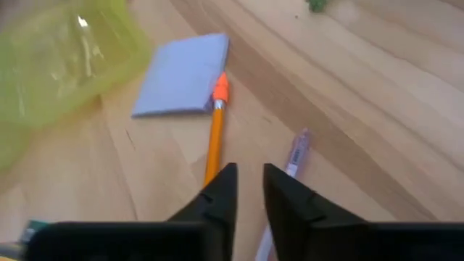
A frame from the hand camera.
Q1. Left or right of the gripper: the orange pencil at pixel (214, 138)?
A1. left

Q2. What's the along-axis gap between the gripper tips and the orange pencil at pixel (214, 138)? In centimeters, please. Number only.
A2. 5.7

